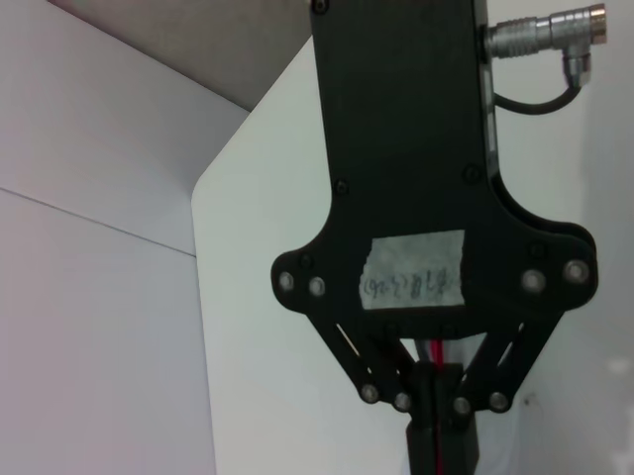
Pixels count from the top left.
### How far does pixel (153, 348) lie from the point of view of this shot in cm?
57.3

### How much larger is the depth of pixel (86, 395) than that of pixel (572, 319) in cm?
17.7

### Determine whether pixel (168, 331) or pixel (106, 457) is closer to the camera.
pixel (106, 457)

### quick q: pixel (594, 391) farther from cam than pixel (230, 31)? (yes/no)
no

